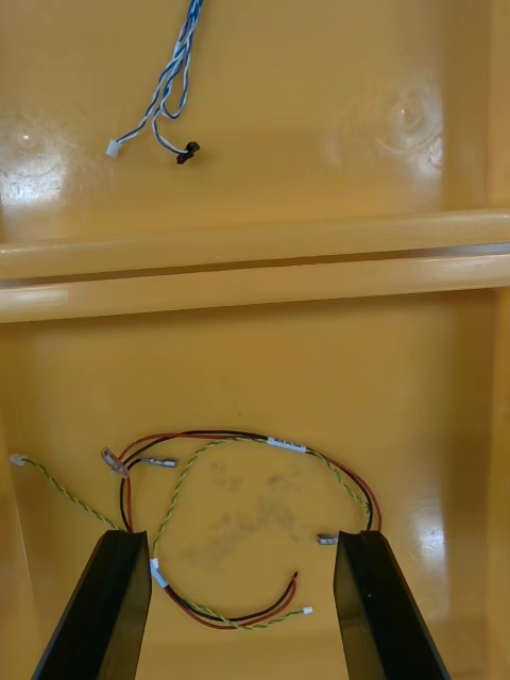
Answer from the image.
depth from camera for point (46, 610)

It's roughly 0.271 meters from the lens.

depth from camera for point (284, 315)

It's roughly 0.246 meters from the lens.

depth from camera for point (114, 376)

It's roughly 0.248 meters from the lens.

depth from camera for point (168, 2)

It's roughly 0.215 meters from the lens.

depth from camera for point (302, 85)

It's roughly 0.225 meters from the lens.

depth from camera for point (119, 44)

It's roughly 0.218 meters from the lens.

